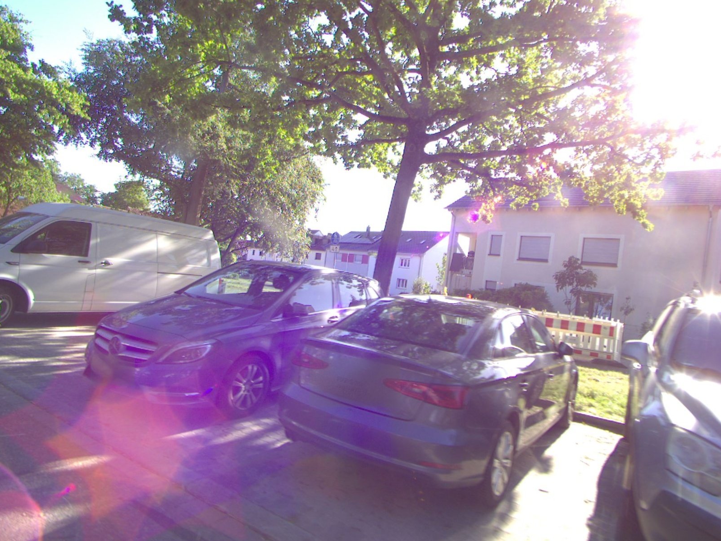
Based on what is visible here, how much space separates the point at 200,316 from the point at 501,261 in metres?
25.6

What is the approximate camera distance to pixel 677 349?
10.4 ft

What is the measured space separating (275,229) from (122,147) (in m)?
9.66

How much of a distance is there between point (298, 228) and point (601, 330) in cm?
2233

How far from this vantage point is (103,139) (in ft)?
76.8

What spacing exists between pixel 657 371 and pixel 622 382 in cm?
635

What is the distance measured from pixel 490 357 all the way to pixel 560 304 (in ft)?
79.2

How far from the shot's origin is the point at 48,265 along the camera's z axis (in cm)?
753

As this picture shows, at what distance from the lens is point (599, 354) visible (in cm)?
1161

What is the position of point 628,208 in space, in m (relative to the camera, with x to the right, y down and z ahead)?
(7.26, -1.61, 11.83)

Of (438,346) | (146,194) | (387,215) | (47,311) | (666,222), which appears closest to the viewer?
(438,346)

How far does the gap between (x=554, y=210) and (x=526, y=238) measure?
2282mm

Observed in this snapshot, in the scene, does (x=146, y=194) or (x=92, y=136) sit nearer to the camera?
(x=92, y=136)

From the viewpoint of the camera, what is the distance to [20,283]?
7.22 meters

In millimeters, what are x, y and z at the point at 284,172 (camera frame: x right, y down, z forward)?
(-4412, -5489, 26400)

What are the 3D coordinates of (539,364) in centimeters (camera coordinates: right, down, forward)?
(159, 80, 386)

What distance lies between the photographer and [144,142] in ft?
71.5

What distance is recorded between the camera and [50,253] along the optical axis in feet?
24.7

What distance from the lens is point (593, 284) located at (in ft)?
74.8

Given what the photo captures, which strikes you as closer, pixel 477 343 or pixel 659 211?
pixel 477 343

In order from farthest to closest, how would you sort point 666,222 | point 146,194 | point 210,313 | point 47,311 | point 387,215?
point 146,194 > point 666,222 > point 387,215 > point 47,311 > point 210,313

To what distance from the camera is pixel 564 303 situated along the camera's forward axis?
24845 millimetres

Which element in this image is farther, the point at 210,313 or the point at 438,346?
the point at 210,313
